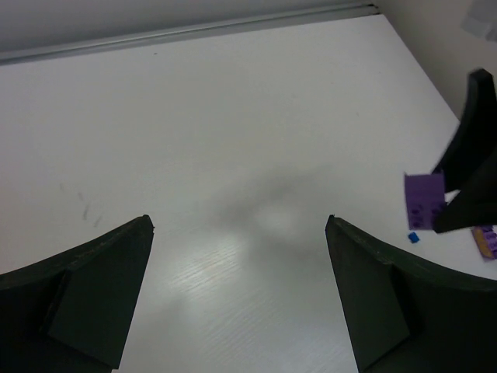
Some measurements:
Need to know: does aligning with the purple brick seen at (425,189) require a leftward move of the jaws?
No
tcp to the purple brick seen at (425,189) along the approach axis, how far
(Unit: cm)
Approx. 8.6 centimeters.
